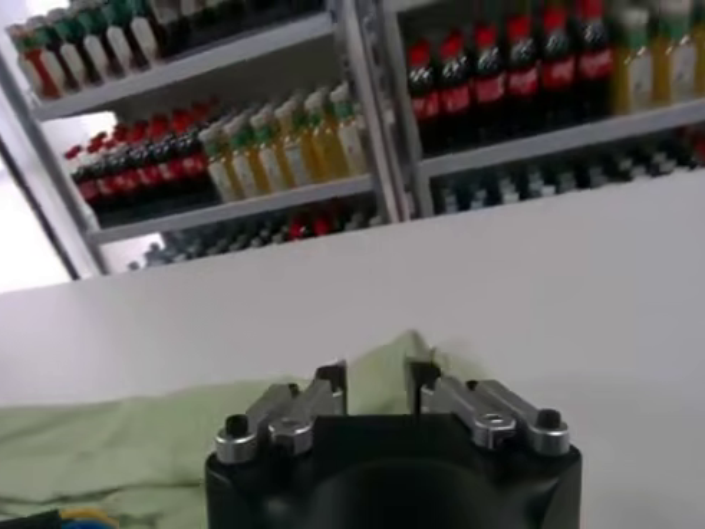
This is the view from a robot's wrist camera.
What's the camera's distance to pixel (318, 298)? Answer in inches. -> 20.2 in.
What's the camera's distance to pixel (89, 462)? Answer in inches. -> 14.2 in.
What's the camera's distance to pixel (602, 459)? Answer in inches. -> 10.2 in.
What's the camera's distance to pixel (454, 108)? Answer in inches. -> 41.3 in.
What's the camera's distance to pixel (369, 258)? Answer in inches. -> 22.2 in.
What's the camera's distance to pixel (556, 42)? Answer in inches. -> 37.6 in.
